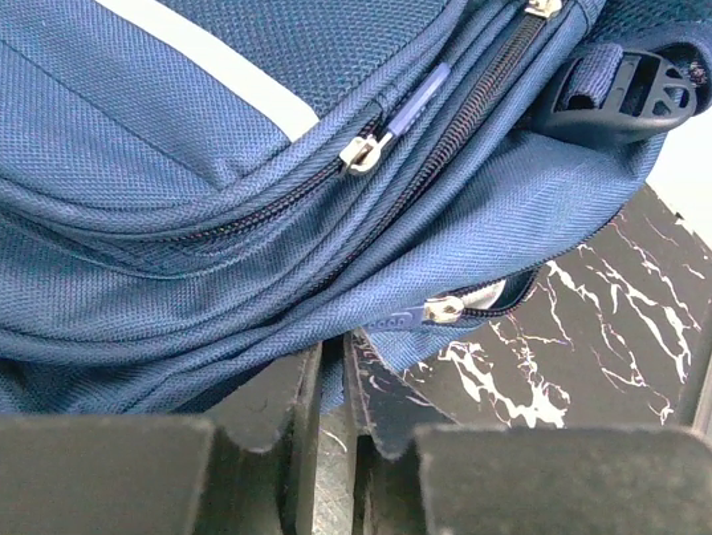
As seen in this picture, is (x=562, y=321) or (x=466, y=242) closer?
(x=466, y=242)

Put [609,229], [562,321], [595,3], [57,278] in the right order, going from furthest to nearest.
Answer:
[609,229] > [562,321] > [595,3] > [57,278]

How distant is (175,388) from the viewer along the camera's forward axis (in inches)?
4.16

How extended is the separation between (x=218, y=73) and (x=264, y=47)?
0.49 inches

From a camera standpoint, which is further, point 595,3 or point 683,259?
point 683,259

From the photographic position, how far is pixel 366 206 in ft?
0.364

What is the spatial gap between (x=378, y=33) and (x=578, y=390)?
10.83 inches

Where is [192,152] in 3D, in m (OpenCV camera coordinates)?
(-0.031, -0.022, 0.098)

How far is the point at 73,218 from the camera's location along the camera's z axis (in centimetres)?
9.0

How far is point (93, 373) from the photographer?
0.109 metres

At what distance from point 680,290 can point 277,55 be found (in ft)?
1.338

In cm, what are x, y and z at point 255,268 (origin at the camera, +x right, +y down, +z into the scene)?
(-2.1, 0.0, 10.7)

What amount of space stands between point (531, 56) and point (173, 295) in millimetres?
107

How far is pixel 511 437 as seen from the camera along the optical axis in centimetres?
3.5

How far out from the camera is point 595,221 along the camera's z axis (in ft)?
0.452

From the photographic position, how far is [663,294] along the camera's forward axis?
39.5cm

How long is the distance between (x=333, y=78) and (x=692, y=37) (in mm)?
104

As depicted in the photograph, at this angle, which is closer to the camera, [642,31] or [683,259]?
[642,31]

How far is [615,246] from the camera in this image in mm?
385

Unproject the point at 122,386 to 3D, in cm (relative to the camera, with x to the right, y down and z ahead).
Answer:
(-4.9, 2.5, 10.7)

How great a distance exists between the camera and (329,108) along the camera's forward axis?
10.5 centimetres

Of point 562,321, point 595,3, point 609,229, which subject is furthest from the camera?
point 609,229

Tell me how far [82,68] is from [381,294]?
0.076 m
